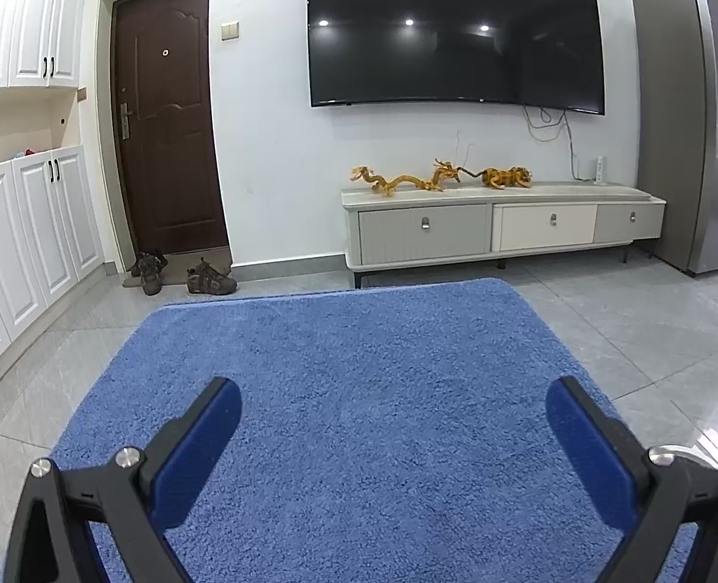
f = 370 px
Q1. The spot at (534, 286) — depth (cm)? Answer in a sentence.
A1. The camera sees the spot at (534, 286) at a depth of 150.0 cm.

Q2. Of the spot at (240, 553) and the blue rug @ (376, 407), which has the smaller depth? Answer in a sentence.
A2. The nearer to the camera, of the spot at (240, 553) and the blue rug @ (376, 407), is the spot at (240, 553).

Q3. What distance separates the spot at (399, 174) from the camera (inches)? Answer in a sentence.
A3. Relative to the camera, the spot at (399, 174) sits at a depth of 64.7 in.

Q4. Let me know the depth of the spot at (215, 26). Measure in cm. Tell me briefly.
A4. The spot at (215, 26) sits 126.9 cm from the camera.

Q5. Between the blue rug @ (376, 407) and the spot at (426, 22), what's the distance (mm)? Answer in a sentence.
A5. A straight line from the blue rug @ (376, 407) to the spot at (426, 22) would be 1613 mm long.

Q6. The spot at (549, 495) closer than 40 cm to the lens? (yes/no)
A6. Yes.

